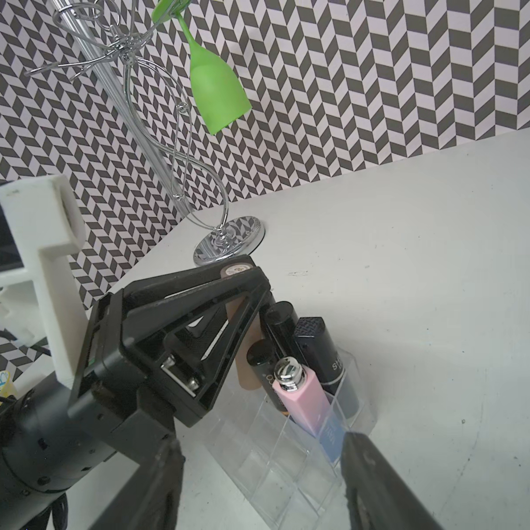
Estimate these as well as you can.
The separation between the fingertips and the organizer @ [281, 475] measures 154 millimeters.
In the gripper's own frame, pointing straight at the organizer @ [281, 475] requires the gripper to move down.
